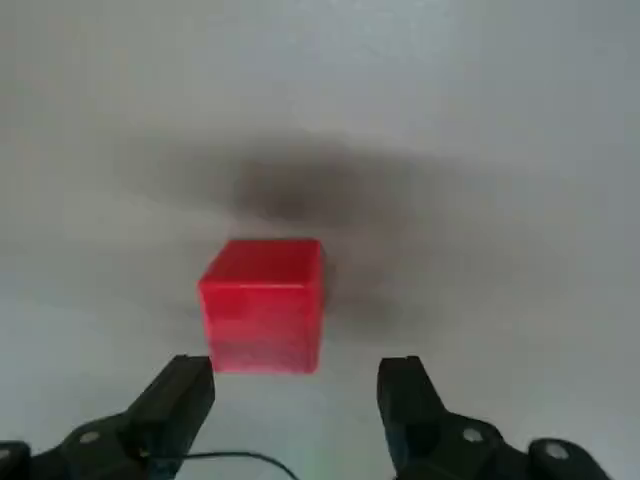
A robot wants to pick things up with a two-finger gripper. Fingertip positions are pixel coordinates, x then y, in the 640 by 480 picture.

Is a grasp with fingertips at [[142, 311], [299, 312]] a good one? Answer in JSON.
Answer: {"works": false, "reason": "finger_hits_object"}

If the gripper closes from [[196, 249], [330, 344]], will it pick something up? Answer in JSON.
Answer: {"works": true}

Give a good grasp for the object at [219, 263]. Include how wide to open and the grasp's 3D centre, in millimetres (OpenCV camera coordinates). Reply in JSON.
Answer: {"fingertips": [[198, 240], [337, 343]], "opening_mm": 87, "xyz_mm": [-26, 25, 193]}

